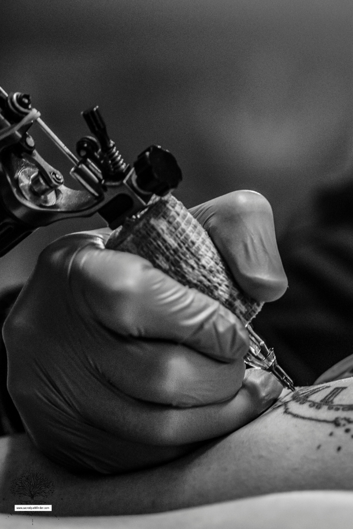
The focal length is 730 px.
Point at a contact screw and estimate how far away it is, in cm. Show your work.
Pixel: (106, 144)
Endpoints: (89, 109), (119, 179)
Span in pixels = sqrt((119 - 89)**2 + (179 - 109)**2) = 76 px
Physical span ~ 2.7 cm
Depth = focal length * physical span / span in pixels = 730 * 2.7 / 76 = 25.9 cm
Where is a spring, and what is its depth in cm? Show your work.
Pixel: (114, 160)
Endpoints: (111, 141), (118, 172)
Span in pixels = sqrt((118 - 111)**2 + (172 - 141)**2) = 32 px
Physical span ~ 1.2 cm
Depth = focal length * physical span / span in pixels = 730 * 1.2 / 32 = 27.4 cm
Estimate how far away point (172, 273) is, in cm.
27.2
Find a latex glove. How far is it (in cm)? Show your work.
Pixel: (138, 345)
Endpoints: (24, 421), (278, 257)
Span in pixels = sqrt((278 - 24)**2 + (421 - 257)**2) = 302 px
Physical span ~ 11.3 cm
Depth = focal length * physical span / span in pixels = 730 * 11.3 / 302 = 27.3 cm
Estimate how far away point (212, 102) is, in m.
0.420
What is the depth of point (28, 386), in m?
0.280
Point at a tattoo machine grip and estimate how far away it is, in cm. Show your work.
Pixel: (193, 267)
Endpoints: (142, 213), (293, 389)
Span in pixels = sqrt((293 - 142)**2 + (389 - 213)**2) = 232 px
Physical span ~ 8.6 cm
Depth = focal length * physical span / span in pixels = 730 * 8.6 / 232 = 27.1 cm
